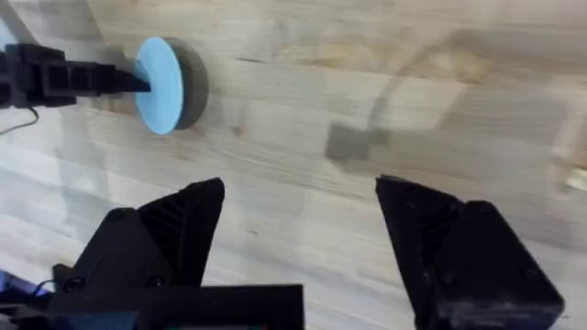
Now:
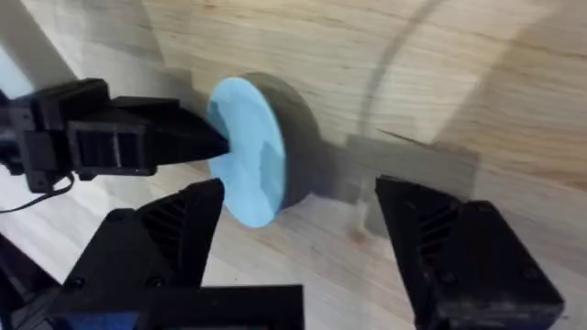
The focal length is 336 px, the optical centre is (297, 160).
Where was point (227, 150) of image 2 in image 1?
[149, 90]
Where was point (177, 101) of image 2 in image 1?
[114, 65]
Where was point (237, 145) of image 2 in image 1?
[155, 86]
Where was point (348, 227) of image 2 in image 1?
[230, 126]
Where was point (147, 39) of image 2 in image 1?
[91, 28]
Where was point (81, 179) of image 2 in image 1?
[47, 104]
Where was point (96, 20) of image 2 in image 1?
[51, 20]
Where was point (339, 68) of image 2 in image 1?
[211, 26]
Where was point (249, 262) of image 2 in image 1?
[171, 177]
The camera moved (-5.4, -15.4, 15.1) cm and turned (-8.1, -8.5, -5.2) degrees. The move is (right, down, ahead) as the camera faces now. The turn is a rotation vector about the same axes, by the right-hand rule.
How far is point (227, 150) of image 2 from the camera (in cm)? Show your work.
Match in image 1: (149, 90)
Lens distortion: small
With the camera's turn undone = (149, 90) rotated by (8.1, 8.5, 5.2) degrees = (209, 33)
Parallax in y = 33 − 150 = -117 px
Pixels from centre = 33 − 160 = -127 px
Depth = (focal length × move down − pixels from centre × move ahead) ÷ parallax = (336 × (-15.4) − (-127) × 15.1) ÷ (-117) = (-5174.4 − (-1917.7)) ÷ (-117) = -3256.7 ÷ (-117) = 27.8 cm
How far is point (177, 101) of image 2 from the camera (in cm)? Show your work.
Match in image 1: (114, 65)
Lens distortion: small
With the camera's turn undone = (114, 65) rotated by (8.1, 8.5, 5.2) degrees = (178, 5)
Parallax in y = 5 − 101 = -96 px
Pixels from centre = 5 − 160 = -155 px
Depth = (focal length × move down − pixels from centre × move ahead) ÷ parallax = (336 × (-15.4) − (-155) × 15.1) ÷ (-96) = (-5174.4 − (-2340.5)) ÷ (-96) = -2833.9 ÷ (-96) = 29.5 cm
